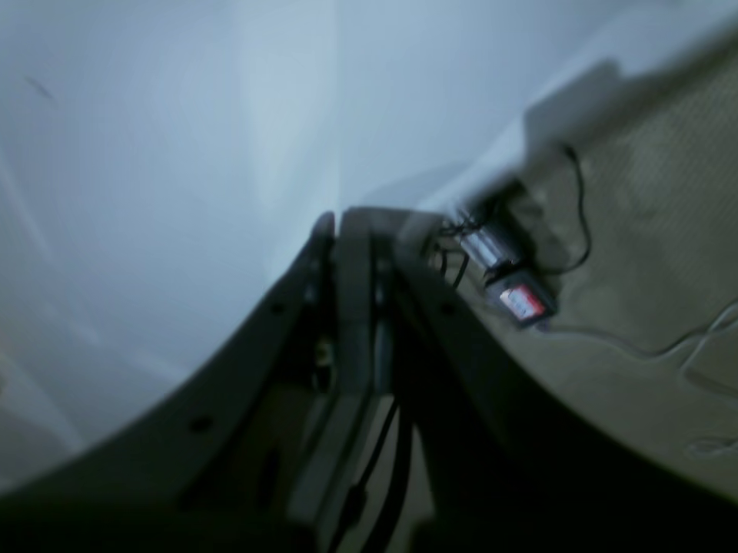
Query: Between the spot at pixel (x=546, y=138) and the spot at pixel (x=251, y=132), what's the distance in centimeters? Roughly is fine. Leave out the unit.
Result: 8
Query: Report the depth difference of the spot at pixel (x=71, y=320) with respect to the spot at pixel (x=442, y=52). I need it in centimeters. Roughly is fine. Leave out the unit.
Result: 9
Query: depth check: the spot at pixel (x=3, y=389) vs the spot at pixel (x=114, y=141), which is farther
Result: spot at pixel (x=3, y=389)
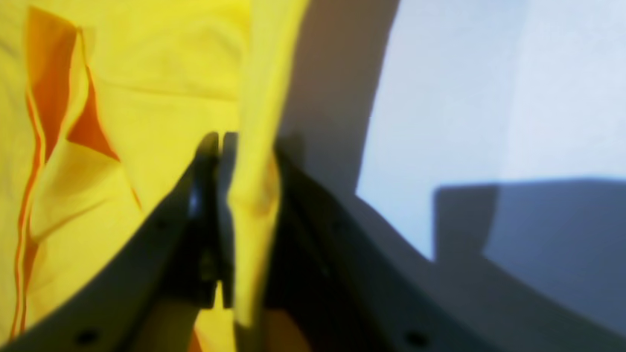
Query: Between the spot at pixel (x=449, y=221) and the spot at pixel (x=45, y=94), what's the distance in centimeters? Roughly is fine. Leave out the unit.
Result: 17
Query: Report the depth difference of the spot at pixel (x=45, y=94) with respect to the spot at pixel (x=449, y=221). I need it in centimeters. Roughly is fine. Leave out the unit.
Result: 5
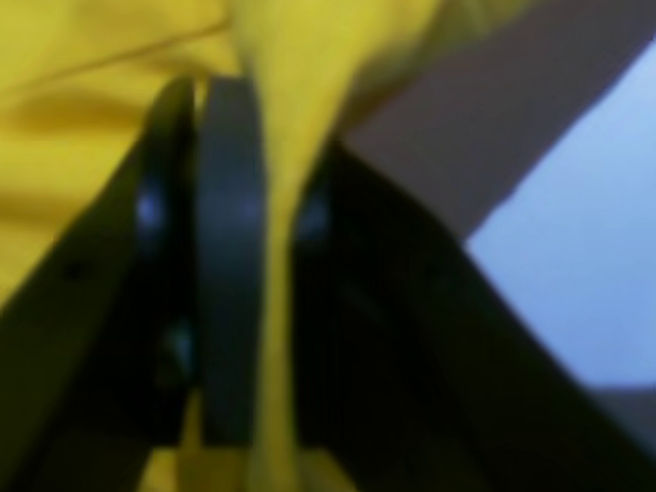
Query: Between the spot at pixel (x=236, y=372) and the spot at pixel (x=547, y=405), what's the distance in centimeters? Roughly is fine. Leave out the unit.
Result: 4
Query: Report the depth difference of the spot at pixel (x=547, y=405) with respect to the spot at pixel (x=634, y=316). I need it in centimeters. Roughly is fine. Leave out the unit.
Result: -9
